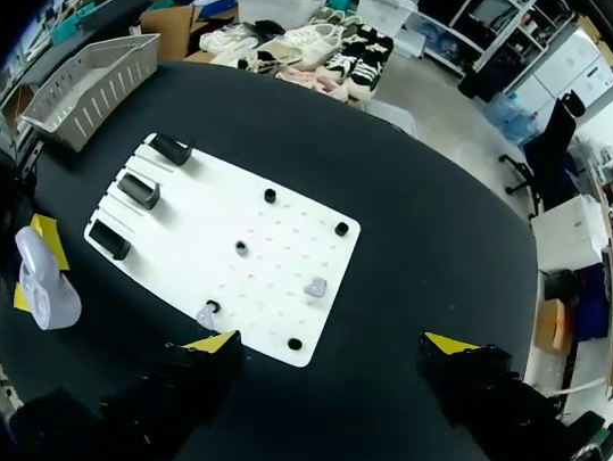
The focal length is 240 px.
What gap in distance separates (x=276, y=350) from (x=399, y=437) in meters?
0.181

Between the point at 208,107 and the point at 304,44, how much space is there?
0.626m

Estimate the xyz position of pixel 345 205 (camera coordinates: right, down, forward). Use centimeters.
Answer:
(4.3, -2.9, 26.8)

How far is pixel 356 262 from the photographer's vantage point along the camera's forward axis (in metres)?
0.246

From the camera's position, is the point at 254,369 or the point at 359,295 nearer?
the point at 254,369

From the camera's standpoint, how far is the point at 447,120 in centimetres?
164.3

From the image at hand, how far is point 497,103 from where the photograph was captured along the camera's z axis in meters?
1.659

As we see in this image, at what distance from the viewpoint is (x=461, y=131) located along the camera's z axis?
163.1 centimetres

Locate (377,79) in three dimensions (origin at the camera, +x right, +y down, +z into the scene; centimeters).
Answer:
(22.8, -53.5, 69.2)

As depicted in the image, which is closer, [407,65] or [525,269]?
[525,269]

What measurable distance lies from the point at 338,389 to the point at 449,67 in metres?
3.261

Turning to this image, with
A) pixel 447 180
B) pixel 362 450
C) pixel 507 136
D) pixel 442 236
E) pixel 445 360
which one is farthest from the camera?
pixel 507 136

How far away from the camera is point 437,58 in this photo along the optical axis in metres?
1.931

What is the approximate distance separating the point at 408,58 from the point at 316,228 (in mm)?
2802

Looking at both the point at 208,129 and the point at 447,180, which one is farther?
the point at 447,180

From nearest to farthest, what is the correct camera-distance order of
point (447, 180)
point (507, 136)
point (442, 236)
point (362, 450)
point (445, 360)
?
point (445, 360) < point (362, 450) < point (442, 236) < point (447, 180) < point (507, 136)

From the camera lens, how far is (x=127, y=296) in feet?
0.638

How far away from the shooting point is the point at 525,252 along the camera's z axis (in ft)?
1.006

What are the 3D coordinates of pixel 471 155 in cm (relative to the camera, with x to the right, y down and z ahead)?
(130.6, -64.0, 153.9)

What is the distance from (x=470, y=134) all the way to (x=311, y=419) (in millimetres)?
2308

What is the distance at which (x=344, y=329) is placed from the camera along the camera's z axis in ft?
0.719

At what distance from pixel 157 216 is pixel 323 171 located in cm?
19.6

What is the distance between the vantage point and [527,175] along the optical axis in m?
1.451
